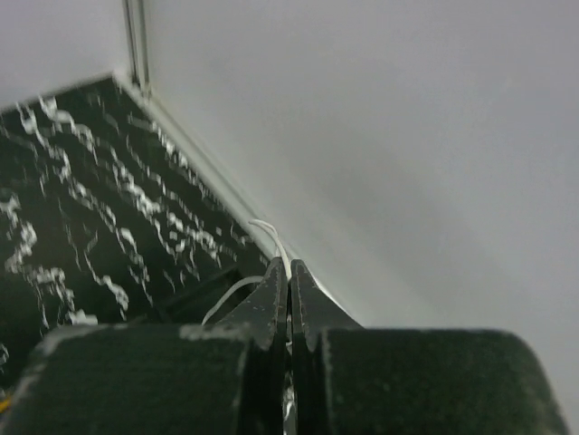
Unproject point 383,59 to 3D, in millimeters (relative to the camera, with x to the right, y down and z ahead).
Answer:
(81, -146, 317)

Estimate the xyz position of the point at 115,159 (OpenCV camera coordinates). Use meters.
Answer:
(-0.284, -0.100, 0.564)

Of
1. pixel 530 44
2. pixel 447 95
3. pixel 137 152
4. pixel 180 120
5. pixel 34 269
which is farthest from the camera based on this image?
pixel 180 120

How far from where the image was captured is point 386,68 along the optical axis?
0.319 metres

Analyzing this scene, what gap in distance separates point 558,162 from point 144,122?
0.583 metres

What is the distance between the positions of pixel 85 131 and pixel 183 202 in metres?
0.196

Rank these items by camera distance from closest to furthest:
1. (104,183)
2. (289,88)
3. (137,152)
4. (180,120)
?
(289,88)
(104,183)
(137,152)
(180,120)

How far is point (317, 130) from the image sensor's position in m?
0.427

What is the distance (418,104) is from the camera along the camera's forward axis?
0.317 m

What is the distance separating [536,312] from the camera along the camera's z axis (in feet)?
1.135

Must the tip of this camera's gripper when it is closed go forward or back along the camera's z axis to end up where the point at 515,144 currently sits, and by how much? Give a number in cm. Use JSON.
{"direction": "forward", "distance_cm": 12.8}

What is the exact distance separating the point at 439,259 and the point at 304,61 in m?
0.267

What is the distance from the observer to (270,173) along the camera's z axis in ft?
1.786

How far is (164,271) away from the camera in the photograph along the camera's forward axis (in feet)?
1.689

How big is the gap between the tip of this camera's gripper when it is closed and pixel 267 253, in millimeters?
428

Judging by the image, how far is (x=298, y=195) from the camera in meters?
0.527

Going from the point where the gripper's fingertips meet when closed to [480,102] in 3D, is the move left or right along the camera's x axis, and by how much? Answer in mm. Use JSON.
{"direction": "right", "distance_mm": 151}

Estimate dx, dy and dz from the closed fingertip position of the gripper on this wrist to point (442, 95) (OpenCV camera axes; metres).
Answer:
(0.128, -0.125, 0.148)

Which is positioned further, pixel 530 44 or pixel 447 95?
pixel 447 95

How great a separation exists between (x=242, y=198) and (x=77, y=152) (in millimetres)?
267

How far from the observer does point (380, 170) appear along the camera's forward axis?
391 millimetres

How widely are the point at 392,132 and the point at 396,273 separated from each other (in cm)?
19.7

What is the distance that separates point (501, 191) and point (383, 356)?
325 millimetres

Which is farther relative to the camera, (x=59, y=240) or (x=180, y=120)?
(x=180, y=120)

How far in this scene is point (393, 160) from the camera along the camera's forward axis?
371mm

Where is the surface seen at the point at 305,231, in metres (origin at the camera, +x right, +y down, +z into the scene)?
(0.020, 0.016, 0.566)

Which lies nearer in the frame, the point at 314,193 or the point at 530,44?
the point at 530,44
